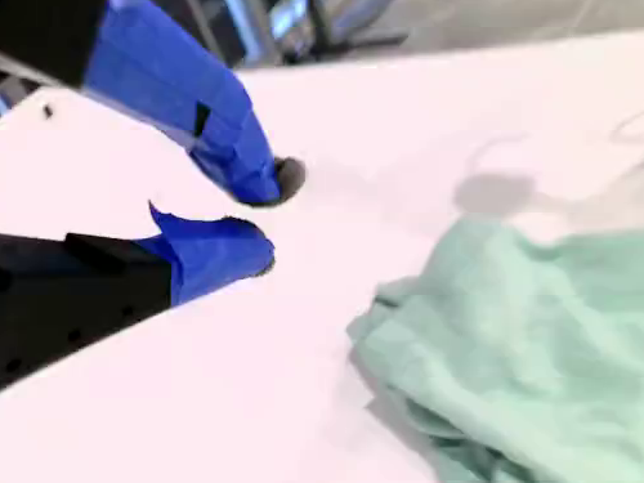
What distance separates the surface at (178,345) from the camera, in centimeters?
33.8 centimeters
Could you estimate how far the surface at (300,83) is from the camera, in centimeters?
49.0 centimeters
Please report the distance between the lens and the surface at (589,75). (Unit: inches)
13.4 inches
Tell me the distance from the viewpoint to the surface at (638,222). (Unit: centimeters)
26.0 centimeters
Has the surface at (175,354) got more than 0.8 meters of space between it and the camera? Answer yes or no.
No
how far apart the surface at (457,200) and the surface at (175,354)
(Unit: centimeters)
19.5 centimeters
